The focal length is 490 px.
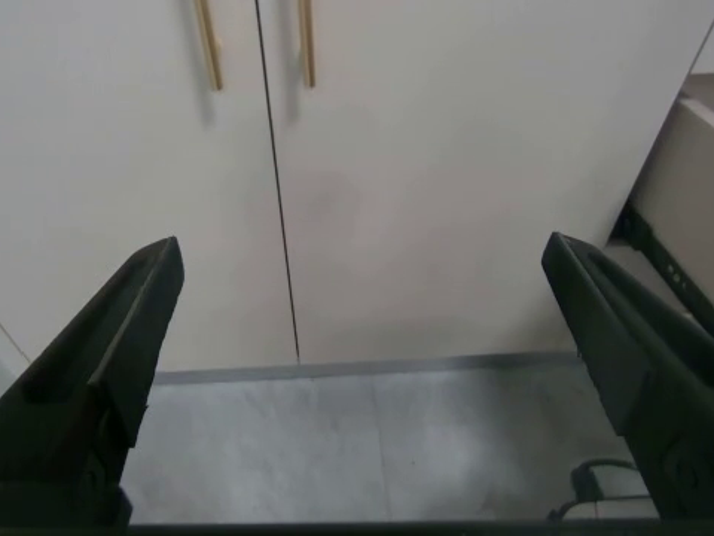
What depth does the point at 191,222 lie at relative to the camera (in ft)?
1.715

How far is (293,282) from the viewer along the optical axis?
607 millimetres

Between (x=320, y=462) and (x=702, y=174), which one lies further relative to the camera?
(x=320, y=462)

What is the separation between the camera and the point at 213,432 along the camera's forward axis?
2.552ft

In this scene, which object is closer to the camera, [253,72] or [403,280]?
[253,72]

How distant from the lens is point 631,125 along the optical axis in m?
0.501

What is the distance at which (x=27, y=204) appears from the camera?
1.584 feet

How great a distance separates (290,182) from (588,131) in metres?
0.307

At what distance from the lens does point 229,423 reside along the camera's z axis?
0.792 meters

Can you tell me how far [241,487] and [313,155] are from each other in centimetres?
51.1

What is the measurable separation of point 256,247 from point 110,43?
0.252 m

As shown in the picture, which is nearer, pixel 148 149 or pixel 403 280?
pixel 148 149

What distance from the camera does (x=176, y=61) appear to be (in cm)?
40.2

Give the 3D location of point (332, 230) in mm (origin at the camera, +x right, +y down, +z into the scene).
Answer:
(-30, -44, 552)

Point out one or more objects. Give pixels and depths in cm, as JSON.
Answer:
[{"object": "cabinet doors", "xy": [451, 179], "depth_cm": 52.3}]

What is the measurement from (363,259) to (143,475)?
1.581ft

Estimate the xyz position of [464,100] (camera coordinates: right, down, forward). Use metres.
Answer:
(0.100, -0.157, 0.460)

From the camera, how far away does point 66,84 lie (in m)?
0.404
